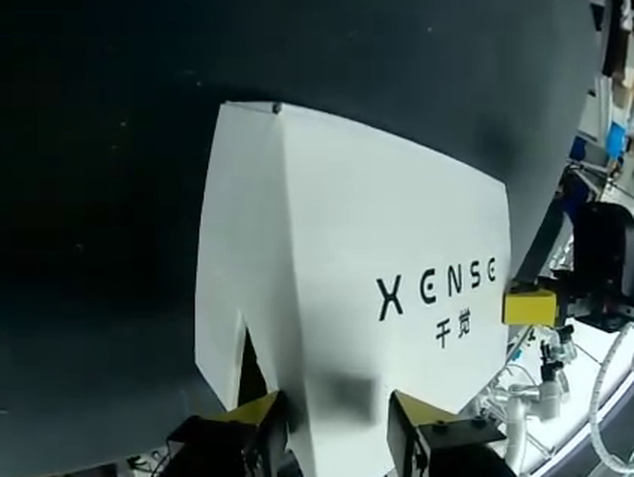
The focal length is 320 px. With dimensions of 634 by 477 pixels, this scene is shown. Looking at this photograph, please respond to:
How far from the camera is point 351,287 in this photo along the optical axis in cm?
10.2

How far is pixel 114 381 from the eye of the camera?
0.420 ft

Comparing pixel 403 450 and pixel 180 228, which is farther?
pixel 180 228

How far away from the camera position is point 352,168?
10.4cm

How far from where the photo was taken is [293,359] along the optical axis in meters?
0.09

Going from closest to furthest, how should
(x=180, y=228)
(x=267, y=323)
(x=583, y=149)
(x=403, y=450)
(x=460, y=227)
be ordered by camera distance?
(x=403, y=450), (x=267, y=323), (x=180, y=228), (x=460, y=227), (x=583, y=149)

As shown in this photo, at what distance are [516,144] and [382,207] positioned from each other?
283 mm

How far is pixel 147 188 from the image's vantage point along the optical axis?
0.354 ft

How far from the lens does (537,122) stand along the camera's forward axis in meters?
0.31

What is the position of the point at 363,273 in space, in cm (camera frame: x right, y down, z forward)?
(1.6, 1.2, 10.6)

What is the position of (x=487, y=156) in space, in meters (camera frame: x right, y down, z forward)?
(0.159, -0.083, 0.262)

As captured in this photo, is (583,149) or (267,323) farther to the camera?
(583,149)

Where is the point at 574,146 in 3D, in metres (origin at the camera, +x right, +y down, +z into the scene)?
(2.999, -1.255, 2.726)

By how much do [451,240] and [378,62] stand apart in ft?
0.33

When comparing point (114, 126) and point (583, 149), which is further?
point (583, 149)

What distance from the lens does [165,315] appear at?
13.6cm

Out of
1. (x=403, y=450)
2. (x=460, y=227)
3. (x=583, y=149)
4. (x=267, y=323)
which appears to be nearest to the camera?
(x=403, y=450)

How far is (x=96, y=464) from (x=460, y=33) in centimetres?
38.3

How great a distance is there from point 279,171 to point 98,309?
99mm

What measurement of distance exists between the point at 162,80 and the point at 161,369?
0.459 ft

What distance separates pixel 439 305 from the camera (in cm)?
13.9

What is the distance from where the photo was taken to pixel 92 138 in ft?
0.28

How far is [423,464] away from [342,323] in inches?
2.01
